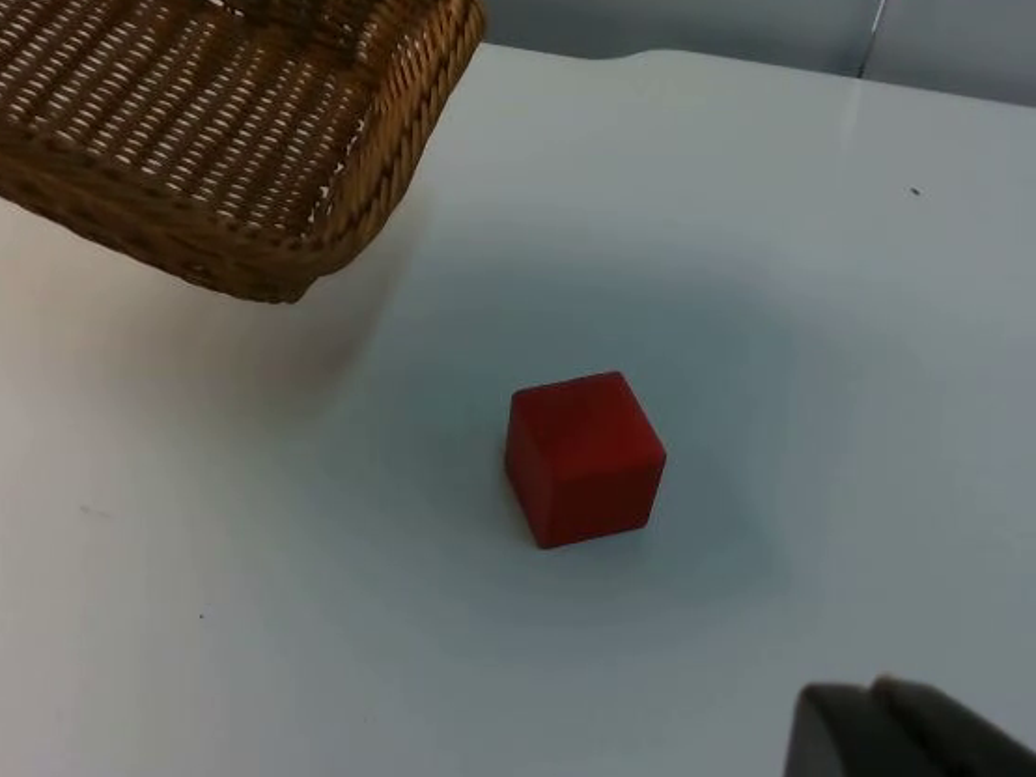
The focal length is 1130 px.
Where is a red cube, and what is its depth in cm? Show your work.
Location: (585, 456)
Edges: (568, 382), (602, 535)
Apparent span = sqrt((602 - 568)^2 + (535 - 382)^2) = 157 px
Real span: about 6.7 cm
Distance = focal length * real span / apparent span = 1130 * 6.7 / 157 = 48.2 cm
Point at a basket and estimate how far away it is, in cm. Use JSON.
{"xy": [224, 129], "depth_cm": 51.3}
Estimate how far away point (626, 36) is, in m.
0.79
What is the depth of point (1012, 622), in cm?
46.5
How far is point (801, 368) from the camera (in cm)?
56.0
